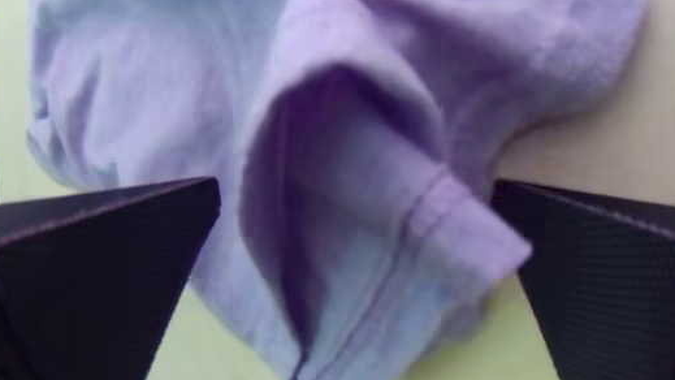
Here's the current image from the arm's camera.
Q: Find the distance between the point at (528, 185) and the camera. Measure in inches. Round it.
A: 4 inches
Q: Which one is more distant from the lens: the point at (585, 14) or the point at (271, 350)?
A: the point at (271, 350)
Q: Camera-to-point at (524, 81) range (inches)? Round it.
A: 3 inches
